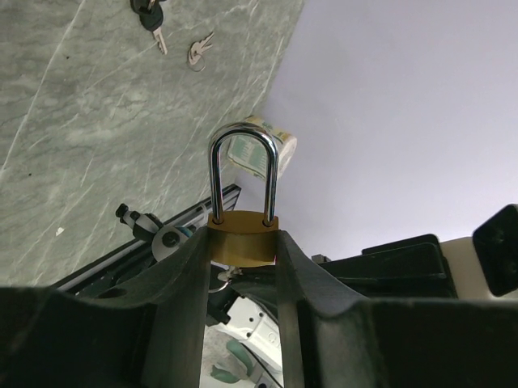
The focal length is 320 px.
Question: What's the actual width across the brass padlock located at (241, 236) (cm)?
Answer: 2.4

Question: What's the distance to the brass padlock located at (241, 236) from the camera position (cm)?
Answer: 12.7

